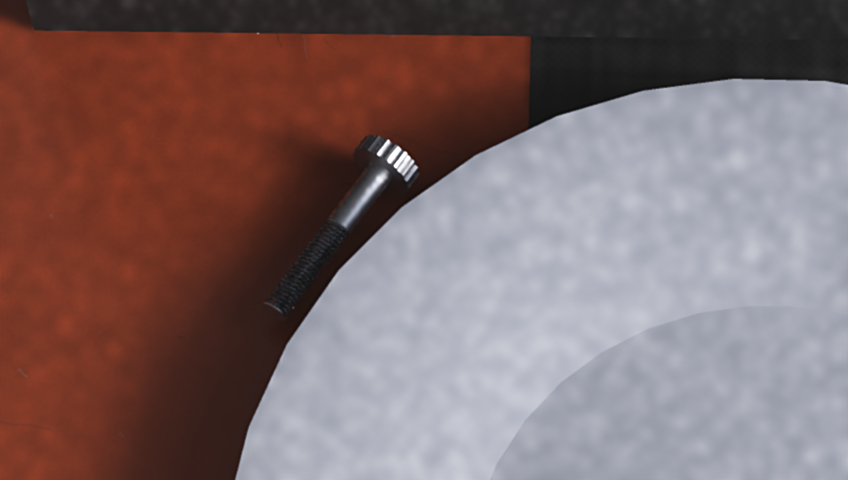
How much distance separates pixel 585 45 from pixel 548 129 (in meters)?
0.034

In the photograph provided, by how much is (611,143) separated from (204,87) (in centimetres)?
9.2

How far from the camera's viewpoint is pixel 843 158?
583mm

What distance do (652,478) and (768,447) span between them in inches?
0.97

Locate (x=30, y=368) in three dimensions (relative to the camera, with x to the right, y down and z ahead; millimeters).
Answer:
(-82, 27, 579)

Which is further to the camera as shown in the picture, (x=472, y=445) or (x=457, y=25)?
(x=457, y=25)

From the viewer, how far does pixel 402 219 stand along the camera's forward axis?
1.886 feet

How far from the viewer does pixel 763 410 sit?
1.862 ft

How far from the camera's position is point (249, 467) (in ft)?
1.809

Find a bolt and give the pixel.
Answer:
(374,178)

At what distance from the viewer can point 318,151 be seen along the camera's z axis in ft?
1.969

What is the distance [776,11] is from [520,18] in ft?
0.182

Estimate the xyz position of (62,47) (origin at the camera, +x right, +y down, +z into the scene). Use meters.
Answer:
(-0.080, -0.042, 0.612)

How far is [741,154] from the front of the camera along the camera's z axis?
58.3 cm

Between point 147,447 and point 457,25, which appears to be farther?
point 457,25

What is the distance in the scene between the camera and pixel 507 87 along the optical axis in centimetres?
60.6

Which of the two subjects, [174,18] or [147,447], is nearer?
[147,447]

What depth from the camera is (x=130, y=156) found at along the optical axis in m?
0.600
